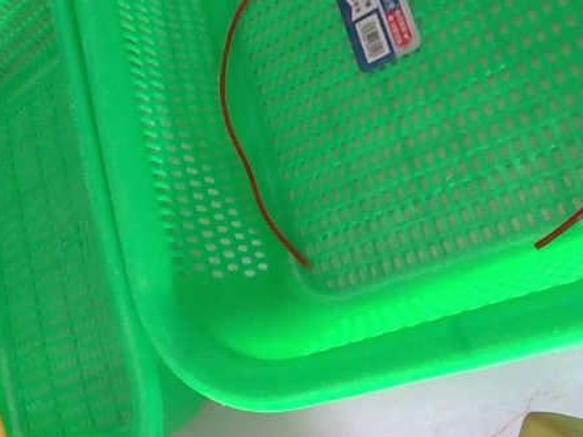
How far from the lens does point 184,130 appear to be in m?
0.28

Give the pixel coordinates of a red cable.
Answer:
[233, 133]

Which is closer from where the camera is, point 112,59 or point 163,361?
point 163,361

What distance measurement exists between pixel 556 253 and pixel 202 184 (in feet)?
0.57

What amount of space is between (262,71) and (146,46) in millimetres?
74

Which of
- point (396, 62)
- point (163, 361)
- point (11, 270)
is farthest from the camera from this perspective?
point (11, 270)

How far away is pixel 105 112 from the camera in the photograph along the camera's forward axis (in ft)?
0.82

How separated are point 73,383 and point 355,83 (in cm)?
28.6

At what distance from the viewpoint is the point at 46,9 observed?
38.0 centimetres

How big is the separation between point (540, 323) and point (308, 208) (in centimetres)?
15.9

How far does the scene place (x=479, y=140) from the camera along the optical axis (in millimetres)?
263

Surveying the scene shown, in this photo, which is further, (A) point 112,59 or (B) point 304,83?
(B) point 304,83

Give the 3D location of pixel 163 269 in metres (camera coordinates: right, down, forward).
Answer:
(-0.058, 0.023, 0.232)

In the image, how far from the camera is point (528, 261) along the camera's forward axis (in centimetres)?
24.4

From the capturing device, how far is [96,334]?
14.18 inches

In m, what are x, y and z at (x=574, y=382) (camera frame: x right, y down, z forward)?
(0.126, 0.073, 0.233)

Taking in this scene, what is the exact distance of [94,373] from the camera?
0.36 metres

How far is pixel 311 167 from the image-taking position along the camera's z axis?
0.30m
